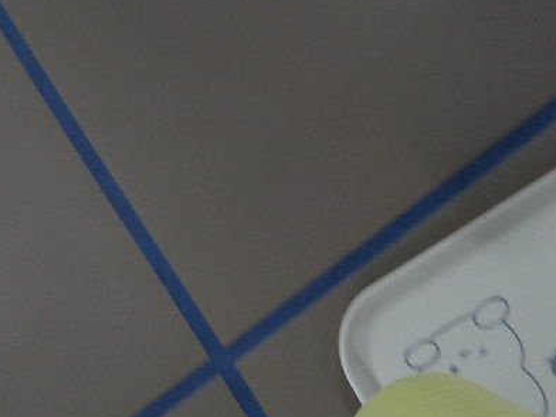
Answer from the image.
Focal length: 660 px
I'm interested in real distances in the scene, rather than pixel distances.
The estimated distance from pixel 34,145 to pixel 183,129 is 9.7 centimeters.
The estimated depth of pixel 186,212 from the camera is 38.2 centimeters.
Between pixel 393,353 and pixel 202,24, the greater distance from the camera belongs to pixel 202,24.
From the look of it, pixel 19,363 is 39.5 centimeters from the camera.
